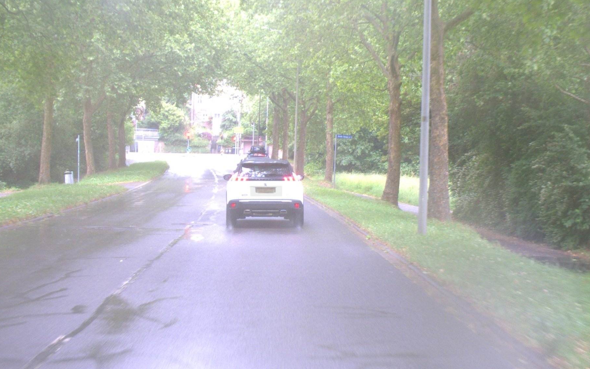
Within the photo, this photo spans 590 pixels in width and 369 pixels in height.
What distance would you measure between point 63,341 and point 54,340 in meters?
0.16

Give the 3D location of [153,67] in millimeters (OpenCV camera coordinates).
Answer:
(-8955, -7332, 70611)

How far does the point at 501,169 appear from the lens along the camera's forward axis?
4638 cm

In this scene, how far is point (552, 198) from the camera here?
35622 mm

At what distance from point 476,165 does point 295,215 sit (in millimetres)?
22847

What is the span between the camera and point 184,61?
64.8 metres

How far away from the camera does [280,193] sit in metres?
24.4

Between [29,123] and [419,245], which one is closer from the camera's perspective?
[419,245]

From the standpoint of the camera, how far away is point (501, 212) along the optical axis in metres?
45.7

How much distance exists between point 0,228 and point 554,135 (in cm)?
2031

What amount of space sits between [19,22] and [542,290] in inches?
1490

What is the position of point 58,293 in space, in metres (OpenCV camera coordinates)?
(-2.59, 1.19, 12.26)

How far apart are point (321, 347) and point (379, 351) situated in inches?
19.8

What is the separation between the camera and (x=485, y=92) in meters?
40.8

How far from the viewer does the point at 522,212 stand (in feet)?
135

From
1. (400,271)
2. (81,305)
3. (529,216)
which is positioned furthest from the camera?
(529,216)

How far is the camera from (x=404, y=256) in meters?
17.4

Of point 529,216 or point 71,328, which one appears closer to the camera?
point 71,328

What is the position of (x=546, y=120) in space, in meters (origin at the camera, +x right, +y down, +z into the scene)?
(8.11, -2.05, 36.07)

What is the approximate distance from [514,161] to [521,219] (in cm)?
220

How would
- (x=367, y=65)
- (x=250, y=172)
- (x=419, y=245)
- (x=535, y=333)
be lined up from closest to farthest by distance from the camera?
(x=535, y=333) → (x=419, y=245) → (x=250, y=172) → (x=367, y=65)

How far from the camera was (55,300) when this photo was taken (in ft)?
38.5

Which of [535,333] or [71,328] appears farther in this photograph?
[71,328]
